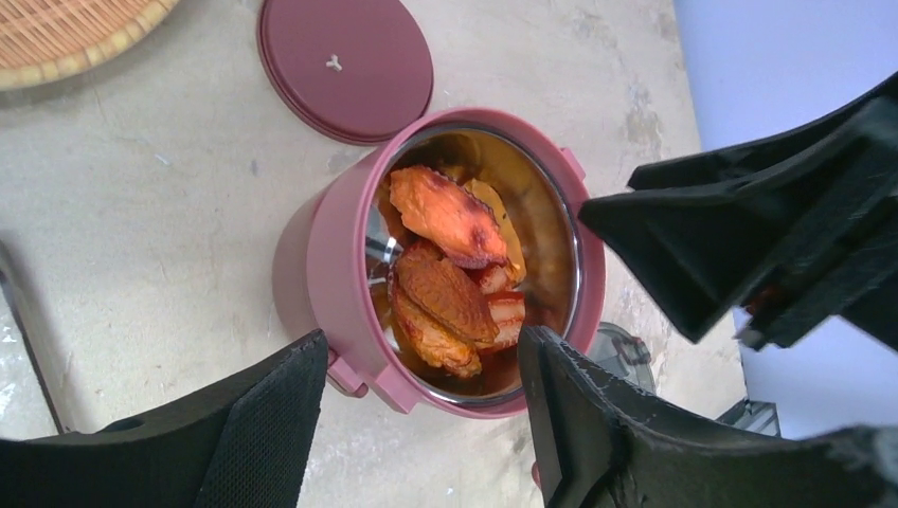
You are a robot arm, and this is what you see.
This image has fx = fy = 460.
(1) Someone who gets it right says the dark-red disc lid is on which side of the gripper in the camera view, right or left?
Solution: Left
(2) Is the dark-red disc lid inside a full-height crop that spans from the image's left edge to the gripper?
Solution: Yes
